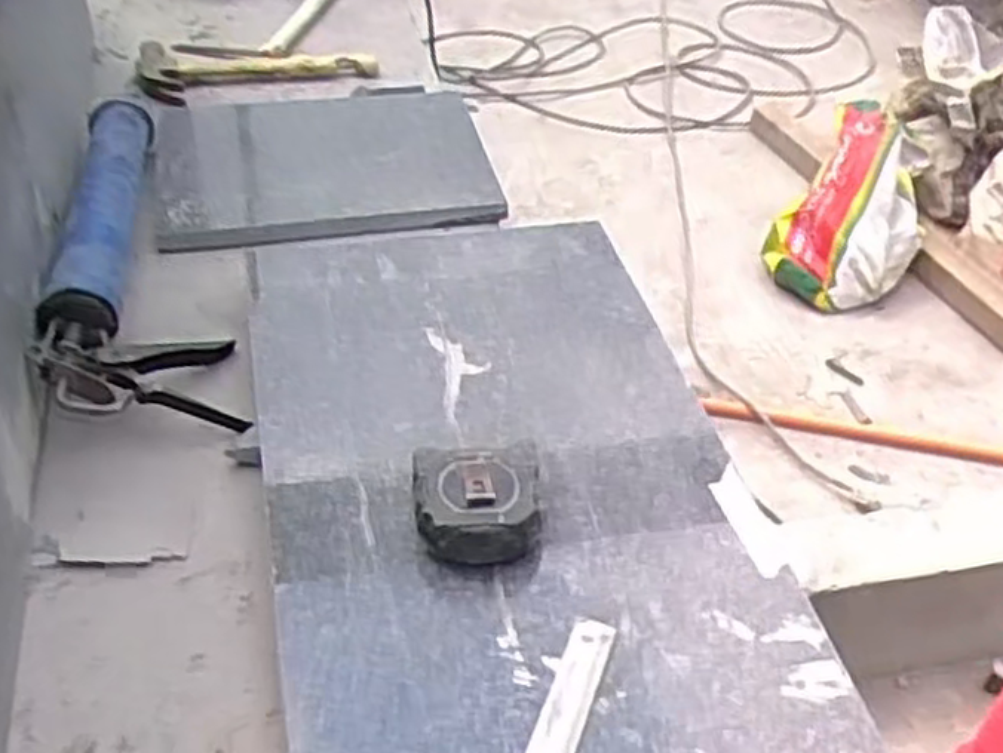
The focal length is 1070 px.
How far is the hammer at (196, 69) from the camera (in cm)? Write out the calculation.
Opposite edges: (135, 62), (376, 77)
Physical size across the line of sight ≈ 28.9 cm
Apparent size = √((376 − 135)² + (77 − 62)²) = 241 px
Distance = focal length × physical size ÷ apparent size = 1070 × 28.9 ÷ 241 = 128.3 cm
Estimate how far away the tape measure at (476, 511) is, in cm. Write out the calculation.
Opposite edges: (412, 501), (539, 501)
Physical size across the line of sight ≈ 8.3 cm
Apparent size = 539 − 412 = 127 px
Distance = focal length × physical size ÷ apparent size = 1070 × 8.3 ÷ 127 = 69.9 cm
